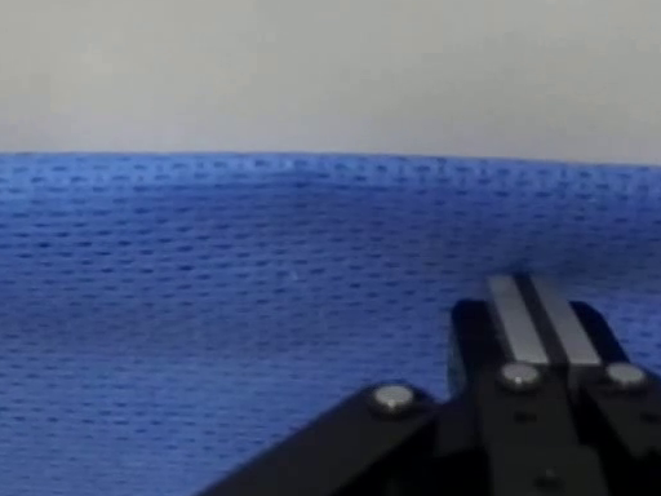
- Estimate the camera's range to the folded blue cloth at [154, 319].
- about 172 mm
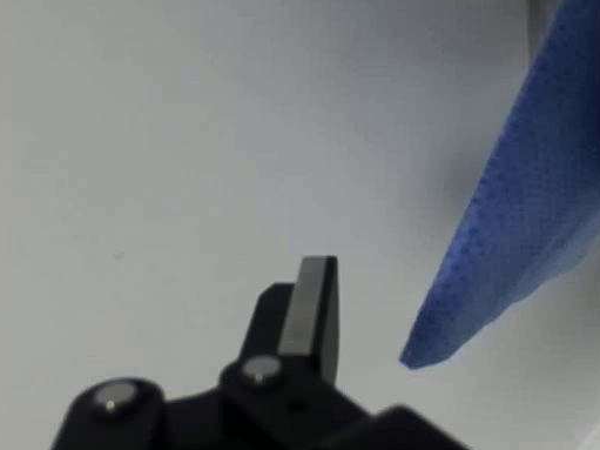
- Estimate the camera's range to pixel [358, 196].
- about 328 mm
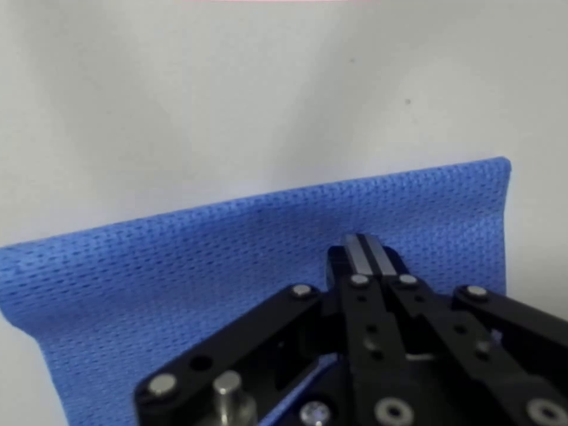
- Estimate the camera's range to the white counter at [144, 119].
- about 146 mm
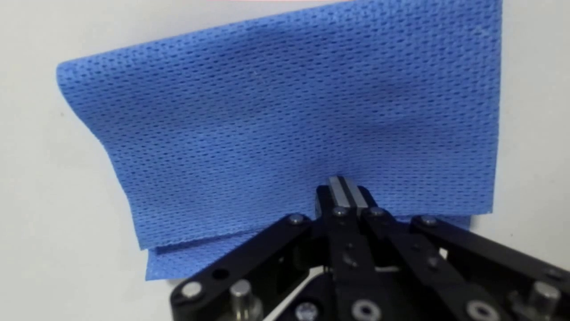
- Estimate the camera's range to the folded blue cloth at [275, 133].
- about 157 mm
